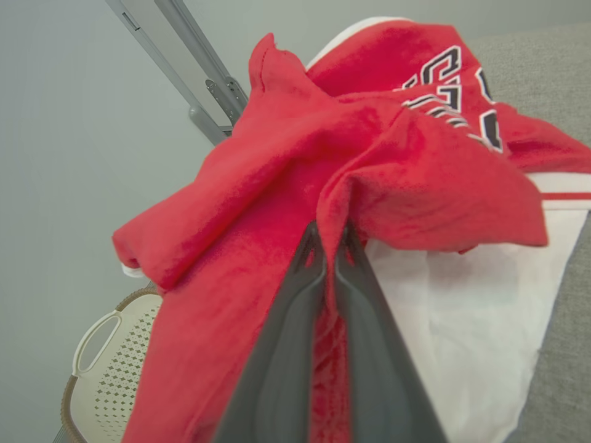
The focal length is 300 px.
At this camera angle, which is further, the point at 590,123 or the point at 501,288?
the point at 590,123

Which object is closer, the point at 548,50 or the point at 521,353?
the point at 521,353

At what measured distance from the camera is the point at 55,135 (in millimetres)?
508

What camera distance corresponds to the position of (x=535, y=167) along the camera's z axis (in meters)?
0.126

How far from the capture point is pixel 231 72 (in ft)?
2.530

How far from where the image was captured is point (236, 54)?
2.342 ft

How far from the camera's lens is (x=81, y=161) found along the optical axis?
1.829ft

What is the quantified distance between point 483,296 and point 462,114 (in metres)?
0.075

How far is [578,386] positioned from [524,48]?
23.7cm

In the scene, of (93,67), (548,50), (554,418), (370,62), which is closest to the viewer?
(554,418)

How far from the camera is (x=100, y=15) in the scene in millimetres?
563

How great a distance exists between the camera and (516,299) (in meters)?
0.111

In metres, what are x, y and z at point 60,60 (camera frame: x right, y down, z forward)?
(-0.410, -0.282, 0.529)

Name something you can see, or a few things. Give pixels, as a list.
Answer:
- pale perforated basket (105,368)

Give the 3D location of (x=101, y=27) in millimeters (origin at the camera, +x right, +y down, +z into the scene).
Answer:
(-368, -370, 569)

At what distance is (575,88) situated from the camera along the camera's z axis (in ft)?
0.530

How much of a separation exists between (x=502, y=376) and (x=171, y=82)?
77.7cm

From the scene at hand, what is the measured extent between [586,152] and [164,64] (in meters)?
0.757
